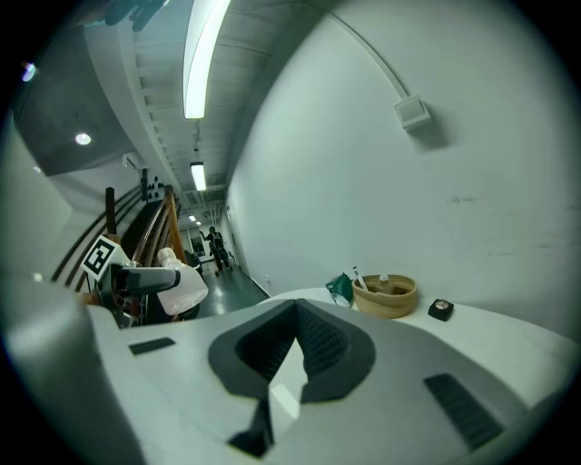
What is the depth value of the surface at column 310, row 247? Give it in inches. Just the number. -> 33.1
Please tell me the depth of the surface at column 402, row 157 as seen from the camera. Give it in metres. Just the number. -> 0.327
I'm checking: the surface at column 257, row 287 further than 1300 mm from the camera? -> yes
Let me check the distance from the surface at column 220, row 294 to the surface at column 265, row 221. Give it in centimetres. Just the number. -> 211.5
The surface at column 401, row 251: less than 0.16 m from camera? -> no
